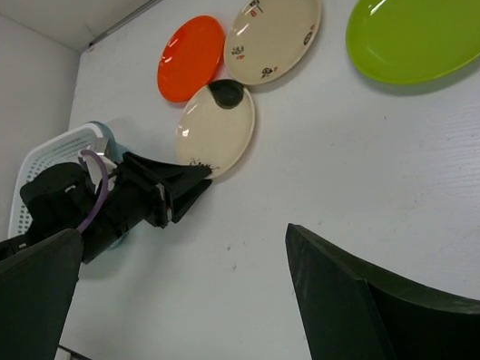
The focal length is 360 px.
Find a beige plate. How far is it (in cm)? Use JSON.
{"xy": [273, 31], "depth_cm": 49.1}
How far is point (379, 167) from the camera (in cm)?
36.1
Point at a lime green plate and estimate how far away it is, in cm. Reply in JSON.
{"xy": [416, 22], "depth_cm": 35.9}
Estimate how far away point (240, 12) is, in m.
0.530
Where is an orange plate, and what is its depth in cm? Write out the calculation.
Pixel: (191, 58)
Edge pixels: (170, 101), (211, 17)
Size in pixels = √((211 − 170)² + (101 − 17)²) = 93 px
Real size ≈ 14.7 cm
Depth = focal length × real size / size in pixels = 360 × 14.7 / 93 = 56.9 cm
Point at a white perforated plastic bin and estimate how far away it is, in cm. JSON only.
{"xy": [62, 150], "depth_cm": 75.3}
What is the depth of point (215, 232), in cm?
49.0
